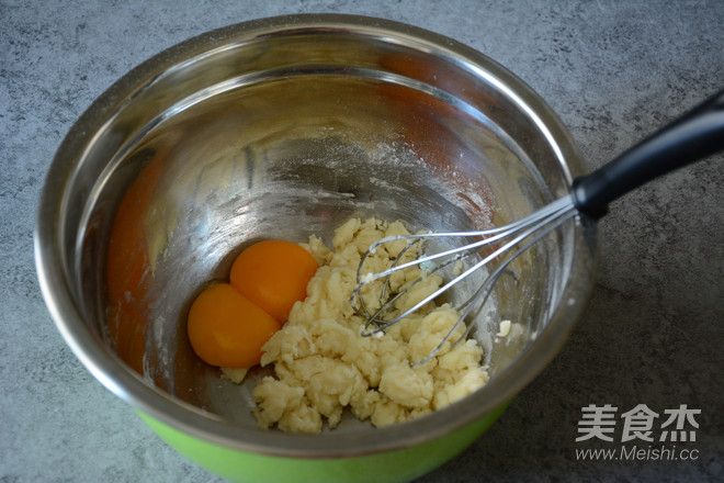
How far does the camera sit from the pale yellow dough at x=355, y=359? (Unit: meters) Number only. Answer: 0.435
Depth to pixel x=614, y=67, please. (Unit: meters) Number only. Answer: 0.550
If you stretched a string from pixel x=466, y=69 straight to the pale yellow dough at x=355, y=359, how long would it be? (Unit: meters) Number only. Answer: 0.127
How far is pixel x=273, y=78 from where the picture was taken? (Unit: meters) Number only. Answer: 0.446
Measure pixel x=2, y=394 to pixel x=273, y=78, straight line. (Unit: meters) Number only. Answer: 0.177
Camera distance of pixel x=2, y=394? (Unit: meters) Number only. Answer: 0.445
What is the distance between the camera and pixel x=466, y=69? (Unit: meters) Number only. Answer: 0.422
